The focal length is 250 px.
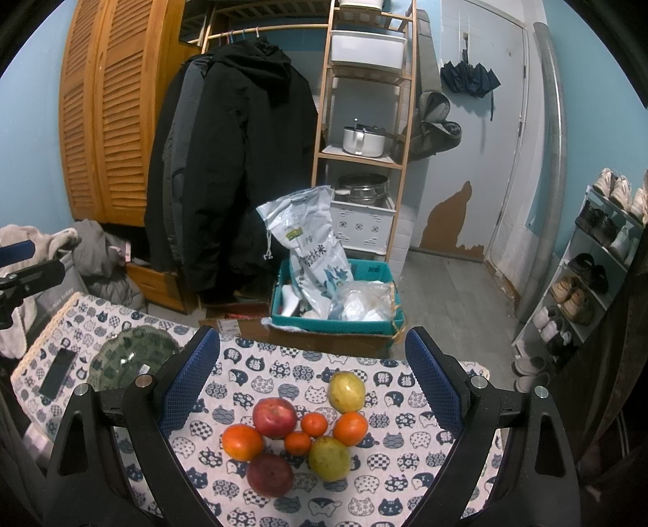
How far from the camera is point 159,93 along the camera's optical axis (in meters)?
0.541

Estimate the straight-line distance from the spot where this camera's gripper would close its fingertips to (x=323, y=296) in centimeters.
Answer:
56.4

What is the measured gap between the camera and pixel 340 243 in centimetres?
76.9

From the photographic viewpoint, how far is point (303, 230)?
26.49 inches

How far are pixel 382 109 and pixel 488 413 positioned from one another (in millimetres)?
1095

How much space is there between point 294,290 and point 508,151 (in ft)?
5.530

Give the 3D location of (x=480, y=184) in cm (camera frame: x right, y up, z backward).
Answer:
(113.8, 53.0, -136.6)

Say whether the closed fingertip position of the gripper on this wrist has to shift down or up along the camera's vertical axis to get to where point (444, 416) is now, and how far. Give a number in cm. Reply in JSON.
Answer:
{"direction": "down", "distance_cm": 1.9}

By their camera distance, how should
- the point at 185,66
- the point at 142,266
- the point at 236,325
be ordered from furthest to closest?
the point at 142,266 → the point at 236,325 → the point at 185,66

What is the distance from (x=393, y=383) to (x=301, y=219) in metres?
0.460

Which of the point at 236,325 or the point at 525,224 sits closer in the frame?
the point at 236,325

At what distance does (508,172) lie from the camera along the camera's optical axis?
126.6 centimetres

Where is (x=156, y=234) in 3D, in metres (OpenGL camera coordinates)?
(-0.508, 0.089, -0.696)

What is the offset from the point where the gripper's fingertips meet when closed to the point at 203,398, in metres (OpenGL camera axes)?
(-0.198, -0.207, -0.240)

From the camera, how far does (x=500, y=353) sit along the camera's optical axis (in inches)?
36.17

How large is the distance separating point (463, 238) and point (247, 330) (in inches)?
62.33

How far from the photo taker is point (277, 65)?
57.7 centimetres

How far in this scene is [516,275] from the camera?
4.270 ft

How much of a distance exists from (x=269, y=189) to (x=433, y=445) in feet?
2.340

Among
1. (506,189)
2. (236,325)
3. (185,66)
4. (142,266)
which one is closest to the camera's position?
(185,66)

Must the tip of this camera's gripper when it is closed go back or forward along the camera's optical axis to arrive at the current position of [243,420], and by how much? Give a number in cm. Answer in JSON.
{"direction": "forward", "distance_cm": 23.1}

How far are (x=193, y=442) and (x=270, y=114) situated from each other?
79.9 centimetres

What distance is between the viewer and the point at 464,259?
167.3 centimetres

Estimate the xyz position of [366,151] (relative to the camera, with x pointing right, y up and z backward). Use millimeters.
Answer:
(173, 361, -749)

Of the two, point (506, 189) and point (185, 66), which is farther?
point (506, 189)

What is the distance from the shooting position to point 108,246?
2.560ft

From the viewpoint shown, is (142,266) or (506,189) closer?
(142,266)
